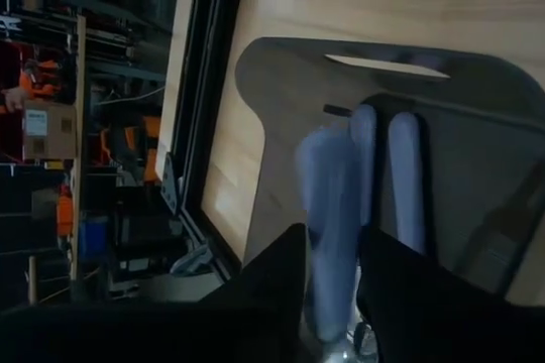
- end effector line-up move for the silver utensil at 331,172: left 0.3 cm and up 2.4 cm
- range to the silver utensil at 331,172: 10.2 cm
